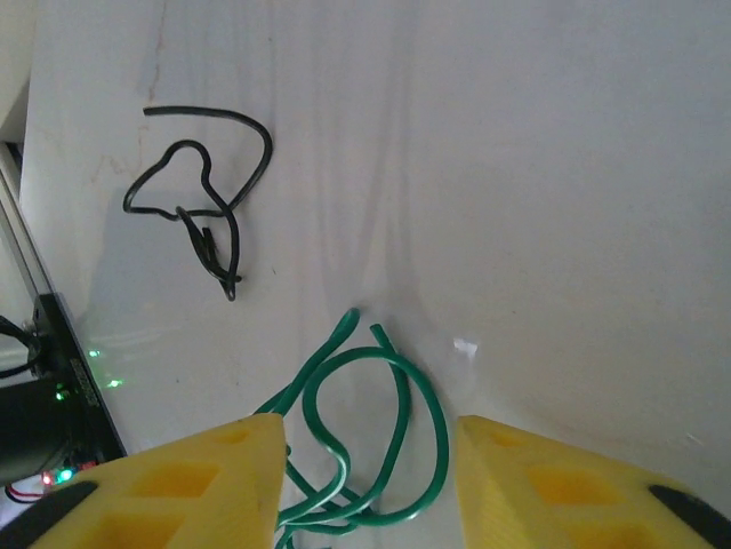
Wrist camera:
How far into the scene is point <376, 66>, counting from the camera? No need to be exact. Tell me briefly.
Point <376, 66> sits 12 centimetres from the camera.
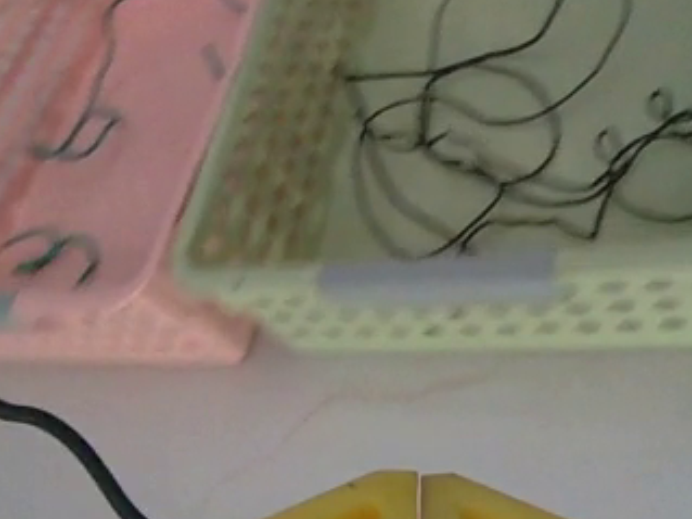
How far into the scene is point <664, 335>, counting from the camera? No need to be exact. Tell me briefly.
Point <664, 335> sits 29 centimetres from the camera.
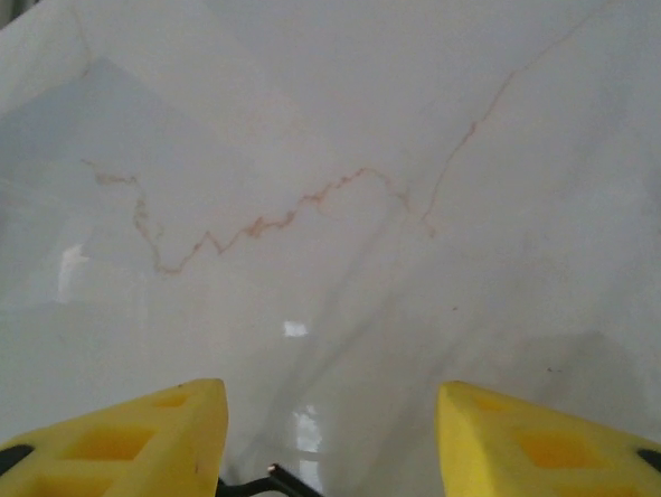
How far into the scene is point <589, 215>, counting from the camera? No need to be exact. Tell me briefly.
Point <589, 215> sits 10 centimetres from the camera.
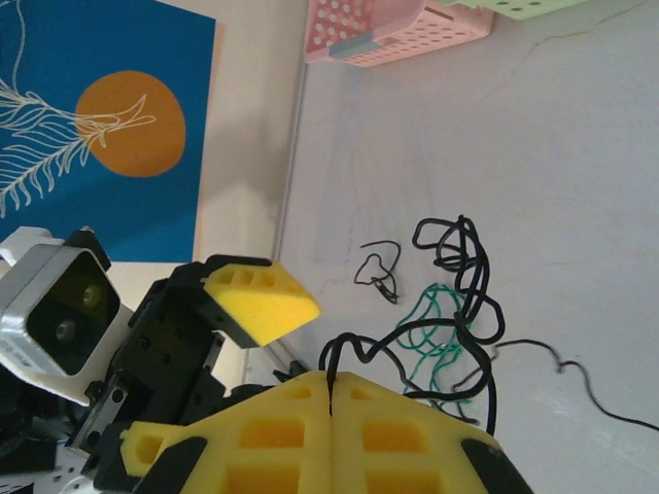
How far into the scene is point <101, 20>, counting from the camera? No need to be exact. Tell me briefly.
Point <101, 20> sits 58 centimetres from the camera.
